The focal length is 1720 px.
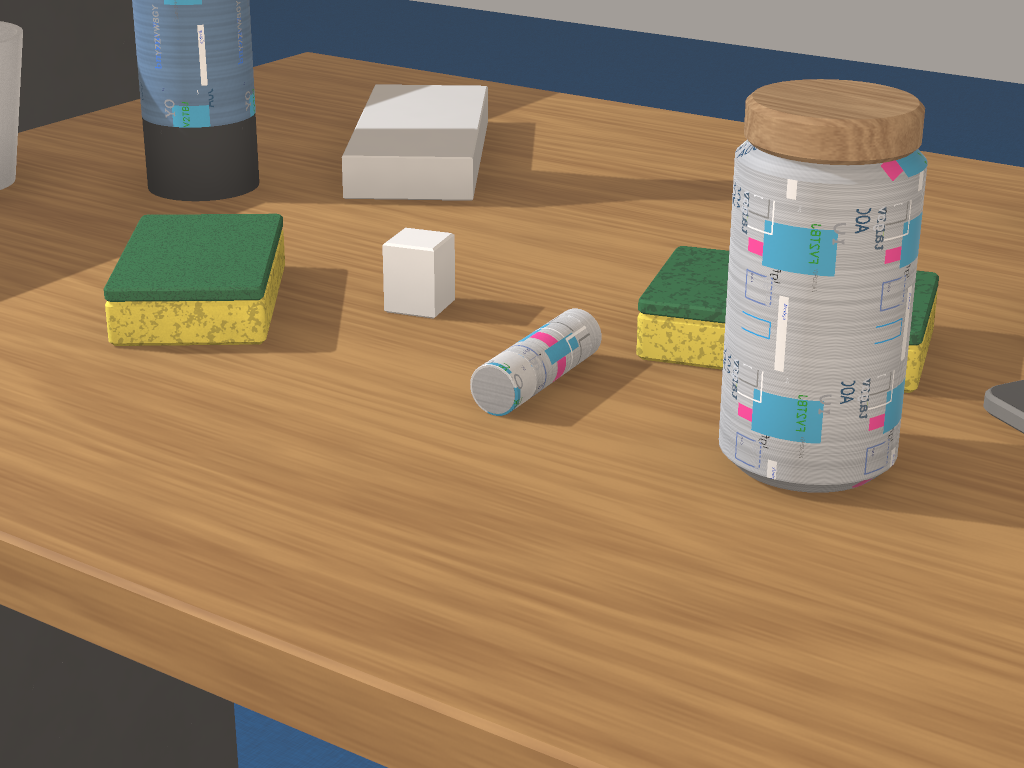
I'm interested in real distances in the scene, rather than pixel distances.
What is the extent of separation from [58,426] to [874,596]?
1.017 feet

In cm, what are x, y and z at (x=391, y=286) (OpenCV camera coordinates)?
(-5.3, -4.3, 75.3)

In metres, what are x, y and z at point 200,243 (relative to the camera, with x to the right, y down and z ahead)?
(-0.139, -0.063, 0.765)

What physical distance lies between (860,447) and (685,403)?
9.7 cm

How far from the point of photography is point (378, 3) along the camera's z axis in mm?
6239

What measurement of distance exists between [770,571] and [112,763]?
39.92 inches

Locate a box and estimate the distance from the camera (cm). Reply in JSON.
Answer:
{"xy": [417, 143], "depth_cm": 92.7}

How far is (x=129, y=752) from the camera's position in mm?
1453

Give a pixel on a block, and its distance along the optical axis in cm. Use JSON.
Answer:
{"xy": [419, 272], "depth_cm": 74.6}

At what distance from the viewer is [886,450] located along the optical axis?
0.599 metres

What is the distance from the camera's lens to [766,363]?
0.583m

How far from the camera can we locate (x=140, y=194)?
920mm

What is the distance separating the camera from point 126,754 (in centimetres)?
145.0

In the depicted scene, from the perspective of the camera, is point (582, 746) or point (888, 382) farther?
point (888, 382)

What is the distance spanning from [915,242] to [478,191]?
0.389 meters

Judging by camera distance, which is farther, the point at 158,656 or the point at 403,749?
the point at 158,656

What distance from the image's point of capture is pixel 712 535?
0.572 meters

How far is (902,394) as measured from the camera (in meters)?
0.600

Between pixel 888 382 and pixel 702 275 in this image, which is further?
pixel 702 275
